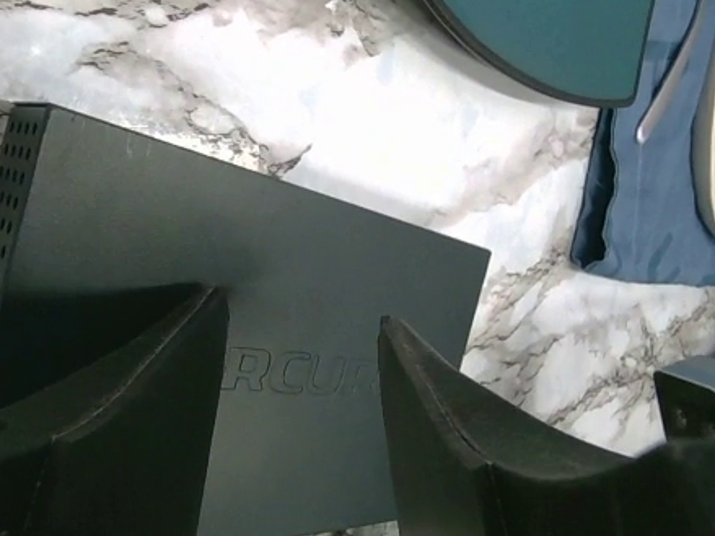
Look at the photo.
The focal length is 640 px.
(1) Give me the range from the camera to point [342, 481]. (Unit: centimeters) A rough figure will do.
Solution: 20 cm.
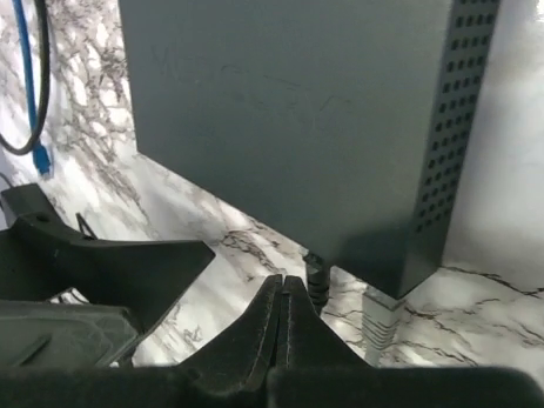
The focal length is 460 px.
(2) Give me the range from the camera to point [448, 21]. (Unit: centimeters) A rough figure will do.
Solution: 10 cm.
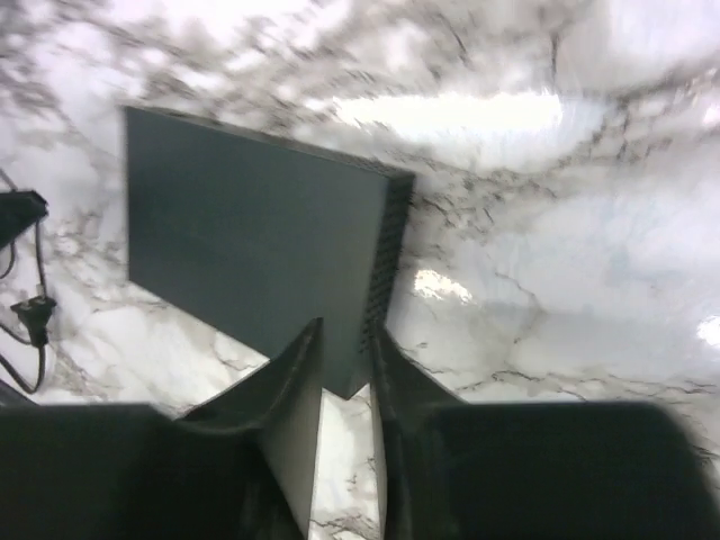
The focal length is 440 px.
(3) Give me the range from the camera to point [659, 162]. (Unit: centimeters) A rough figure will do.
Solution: 13 cm.
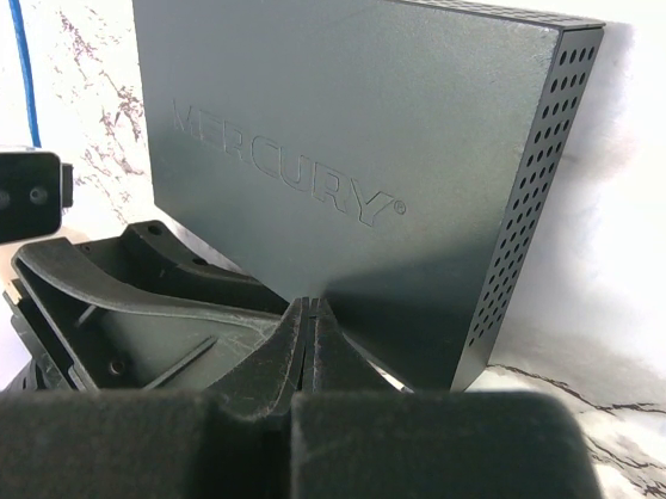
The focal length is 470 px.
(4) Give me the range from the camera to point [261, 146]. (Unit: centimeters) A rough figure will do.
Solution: 15 cm.
